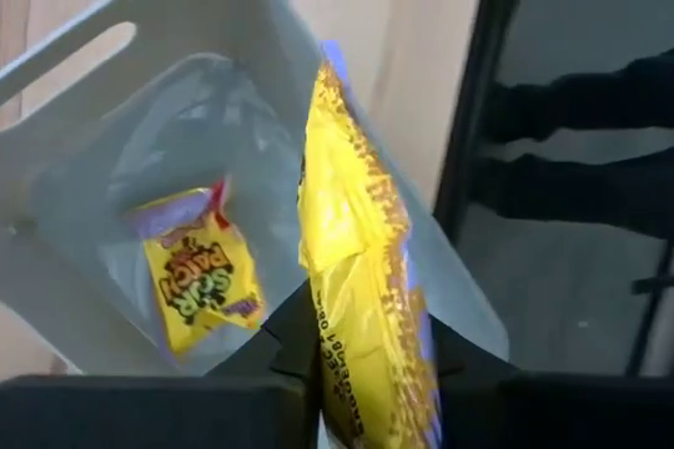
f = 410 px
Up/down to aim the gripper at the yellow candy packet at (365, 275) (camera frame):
Up
